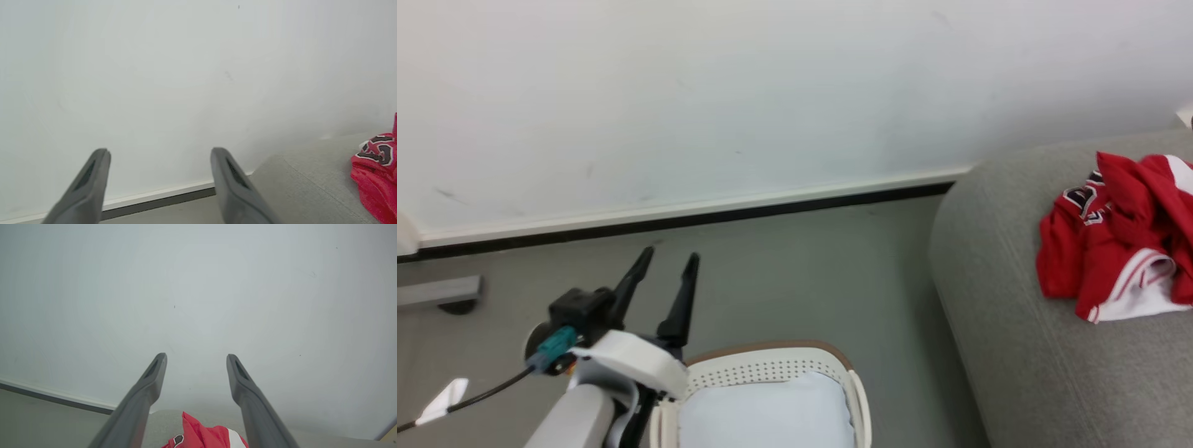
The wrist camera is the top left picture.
> please estimate depth for the spot at (362, 17)
Roughly 88 cm from the viewpoint.
> I'd like the distance from the camera to the seat near (313, 206).
The depth is 49 cm.
> At what distance from the camera does the spot at (147, 51) appear?
Maybe 55 cm.
> is the spot at (314, 211) closer than 90 cm to the camera
yes
> Which sits closer to the camera, the spot at (259, 158) or the spot at (112, 120), in this frame?
The spot at (112, 120) is closer to the camera.
> What's the depth of the spot at (316, 129) in this frame?
About 105 cm from the camera.
